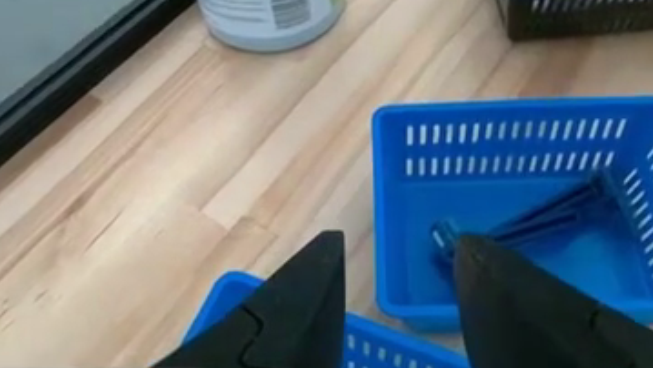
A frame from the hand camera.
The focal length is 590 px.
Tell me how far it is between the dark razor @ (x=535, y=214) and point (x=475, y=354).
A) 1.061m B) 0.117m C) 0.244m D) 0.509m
C
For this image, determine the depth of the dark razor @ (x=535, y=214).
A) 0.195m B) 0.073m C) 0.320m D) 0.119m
C
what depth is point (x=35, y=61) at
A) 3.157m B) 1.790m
B
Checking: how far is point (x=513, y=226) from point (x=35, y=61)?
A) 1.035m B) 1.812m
B
